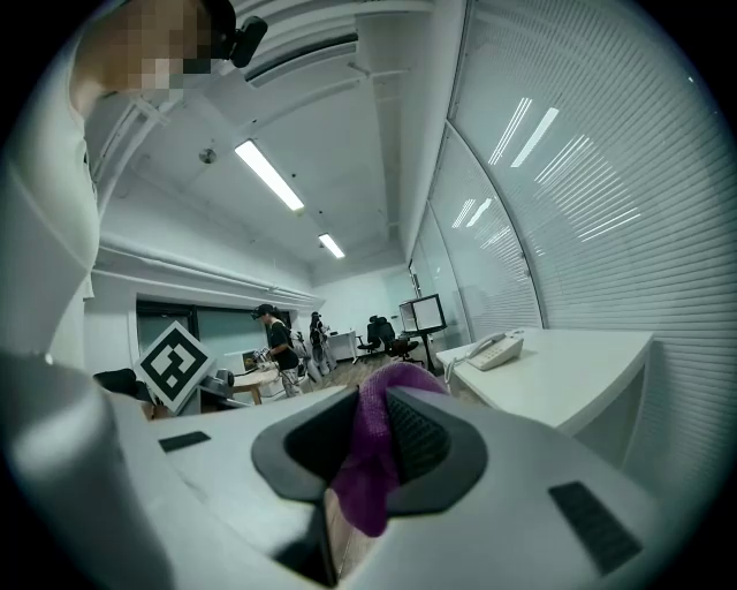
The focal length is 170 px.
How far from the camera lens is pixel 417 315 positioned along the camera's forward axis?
237.0cm

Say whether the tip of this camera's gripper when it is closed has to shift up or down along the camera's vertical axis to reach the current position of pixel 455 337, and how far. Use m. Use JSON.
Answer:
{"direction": "down", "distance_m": 0.483}

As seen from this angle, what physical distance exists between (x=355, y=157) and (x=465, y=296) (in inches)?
100.78

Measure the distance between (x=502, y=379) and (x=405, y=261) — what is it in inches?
195.43

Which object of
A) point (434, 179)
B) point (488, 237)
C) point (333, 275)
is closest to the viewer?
point (488, 237)

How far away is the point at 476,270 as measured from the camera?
1.404 metres

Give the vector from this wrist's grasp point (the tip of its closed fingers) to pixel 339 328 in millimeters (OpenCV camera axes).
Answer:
(-973, 826, 5083)

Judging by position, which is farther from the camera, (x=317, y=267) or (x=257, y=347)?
(x=317, y=267)

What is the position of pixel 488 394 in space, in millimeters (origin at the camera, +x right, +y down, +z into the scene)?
(320, 258, 389)

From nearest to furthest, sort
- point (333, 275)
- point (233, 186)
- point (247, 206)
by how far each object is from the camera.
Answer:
point (233, 186) → point (247, 206) → point (333, 275)

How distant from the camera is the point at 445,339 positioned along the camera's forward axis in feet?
9.630

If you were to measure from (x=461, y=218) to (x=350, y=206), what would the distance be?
8.950 feet

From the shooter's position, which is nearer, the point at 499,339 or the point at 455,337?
the point at 499,339

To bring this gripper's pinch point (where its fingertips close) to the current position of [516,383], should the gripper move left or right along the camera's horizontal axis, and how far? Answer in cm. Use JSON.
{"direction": "right", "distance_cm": 42.1}

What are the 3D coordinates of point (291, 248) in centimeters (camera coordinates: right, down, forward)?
(-208.1, -135.5, 422.7)

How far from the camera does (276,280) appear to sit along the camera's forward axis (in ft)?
12.310

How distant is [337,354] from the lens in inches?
196.36

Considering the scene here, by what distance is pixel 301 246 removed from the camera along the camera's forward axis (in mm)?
4279

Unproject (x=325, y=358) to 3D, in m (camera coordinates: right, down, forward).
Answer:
(-1.177, 1.502, 4.241)

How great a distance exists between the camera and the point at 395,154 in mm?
2346

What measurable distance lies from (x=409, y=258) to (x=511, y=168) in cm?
391.0

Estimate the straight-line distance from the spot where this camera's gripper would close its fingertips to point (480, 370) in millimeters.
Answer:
637

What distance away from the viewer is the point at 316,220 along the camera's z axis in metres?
3.359

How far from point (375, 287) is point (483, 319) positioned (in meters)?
3.854

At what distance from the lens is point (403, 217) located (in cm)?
366.8

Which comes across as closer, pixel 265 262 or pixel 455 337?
pixel 455 337

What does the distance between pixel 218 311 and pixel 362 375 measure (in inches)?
119.30
